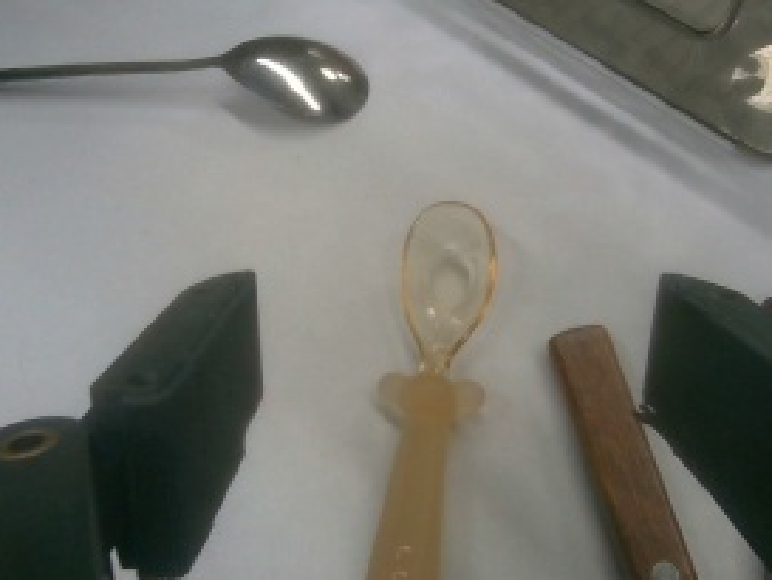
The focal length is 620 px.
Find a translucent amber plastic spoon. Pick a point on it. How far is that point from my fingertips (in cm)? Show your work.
Where the fingertips would meet: pixel (446, 316), depth ≈ 11.2 cm
Translucent amber plastic spoon: pixel (451, 261), depth ≈ 18.8 cm
Forward = object depth - fingertip depth = 18.8 - 11.2 = 7.6 cm
Right of the fingertips ≈ 0.8 cm
Down from the fingertips ≈ -1.1 cm
Total distance = √(forward² + right² + down²) = √(7.6² + 0.8² + (-1.1)²) = 7.7 cm
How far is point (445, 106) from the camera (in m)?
0.221
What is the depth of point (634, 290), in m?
0.179
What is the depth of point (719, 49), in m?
0.183
